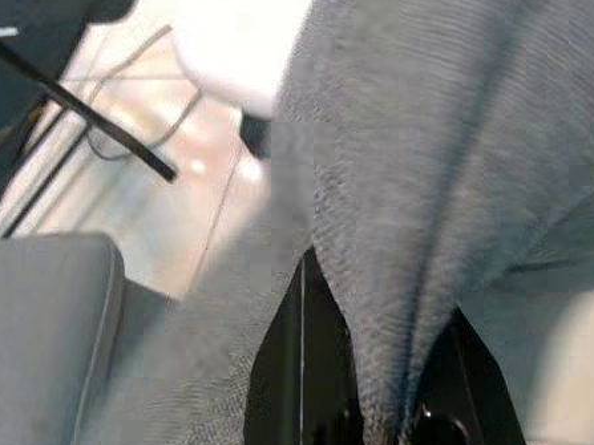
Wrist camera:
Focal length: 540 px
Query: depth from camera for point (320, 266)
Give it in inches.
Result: 3.1 in
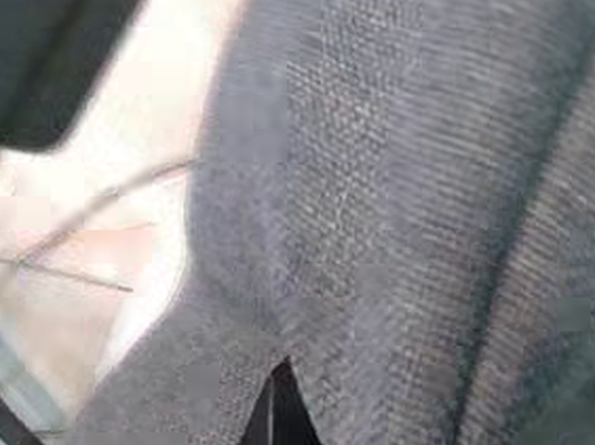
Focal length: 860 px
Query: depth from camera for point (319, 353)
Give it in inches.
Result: 3.0 in
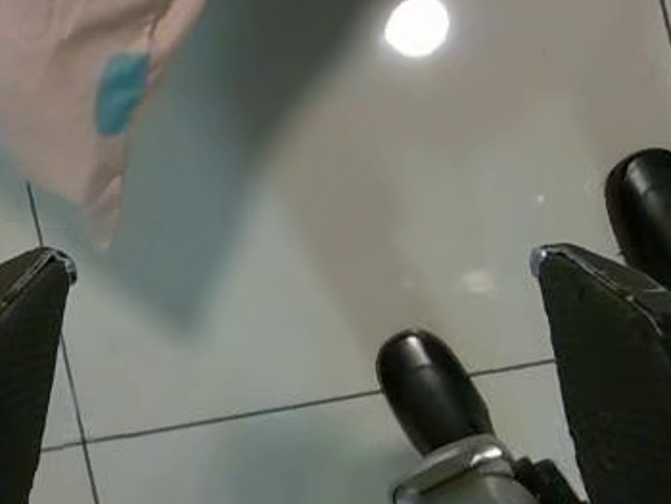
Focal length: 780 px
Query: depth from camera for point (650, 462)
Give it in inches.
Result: 3.5 in
